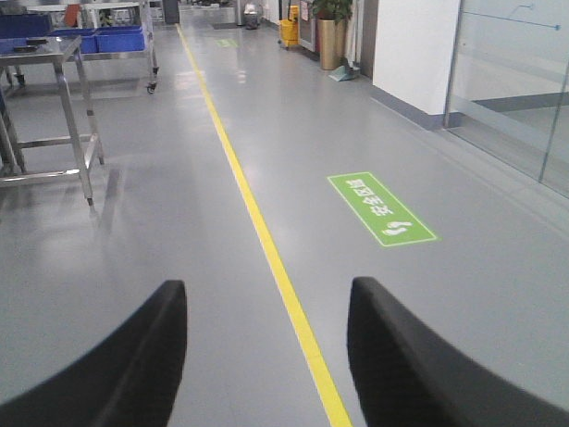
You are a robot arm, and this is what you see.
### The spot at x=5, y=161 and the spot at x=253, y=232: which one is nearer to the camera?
The spot at x=253, y=232

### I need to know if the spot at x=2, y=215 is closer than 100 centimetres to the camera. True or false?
False

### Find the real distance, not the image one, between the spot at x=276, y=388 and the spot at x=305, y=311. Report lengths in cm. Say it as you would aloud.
Thirty-four centimetres

